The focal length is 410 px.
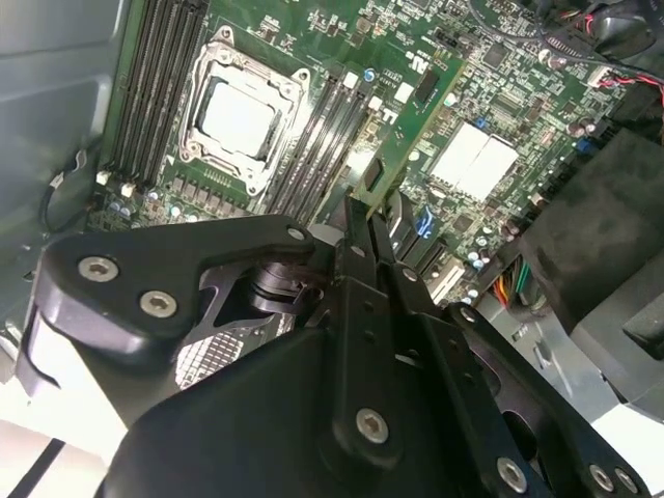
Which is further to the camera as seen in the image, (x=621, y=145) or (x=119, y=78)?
(x=119, y=78)

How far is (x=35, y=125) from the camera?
23.9cm

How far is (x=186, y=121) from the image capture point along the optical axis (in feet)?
0.963

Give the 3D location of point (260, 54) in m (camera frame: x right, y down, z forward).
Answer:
(-0.046, -0.126, 0.270)

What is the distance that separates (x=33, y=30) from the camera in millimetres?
202

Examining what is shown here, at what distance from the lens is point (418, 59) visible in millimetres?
262

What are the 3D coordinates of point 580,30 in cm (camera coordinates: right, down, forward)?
(14.8, -12.7, 24.0)

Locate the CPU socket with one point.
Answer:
[241,115]

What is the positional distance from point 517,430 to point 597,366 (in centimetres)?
13.6

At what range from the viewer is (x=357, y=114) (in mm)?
281

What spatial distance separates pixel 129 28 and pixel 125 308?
10.64 inches

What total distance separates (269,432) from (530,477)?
0.146 feet

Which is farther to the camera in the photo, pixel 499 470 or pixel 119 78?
pixel 119 78

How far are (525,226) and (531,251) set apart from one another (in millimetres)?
44

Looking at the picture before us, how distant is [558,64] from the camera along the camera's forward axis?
254mm

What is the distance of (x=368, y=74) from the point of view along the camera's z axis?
26.3 centimetres

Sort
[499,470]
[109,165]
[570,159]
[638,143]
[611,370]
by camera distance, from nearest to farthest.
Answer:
[499,470], [611,370], [638,143], [570,159], [109,165]

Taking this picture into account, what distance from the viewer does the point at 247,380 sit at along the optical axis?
2.80 inches
